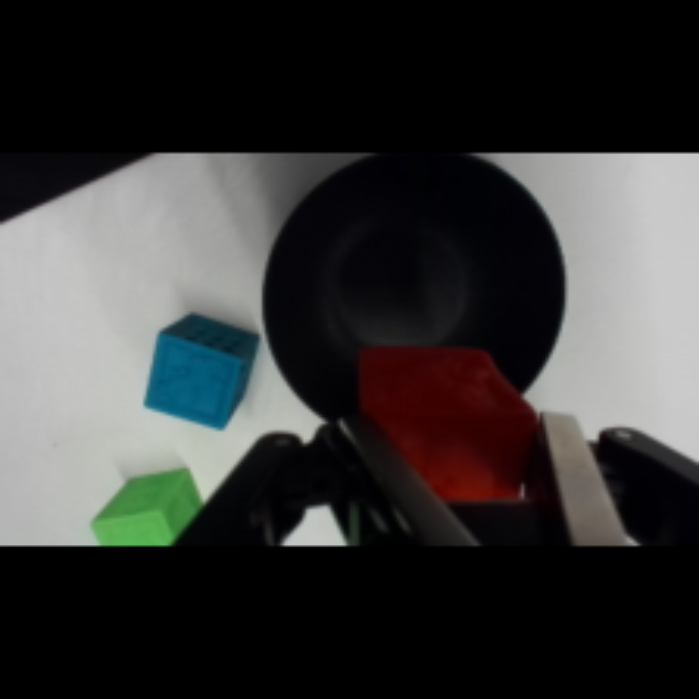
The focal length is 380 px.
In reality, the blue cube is six centimetres wide.
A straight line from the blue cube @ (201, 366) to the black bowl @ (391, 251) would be fifteen centimetres long.
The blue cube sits twenty-four centimetres from the camera.
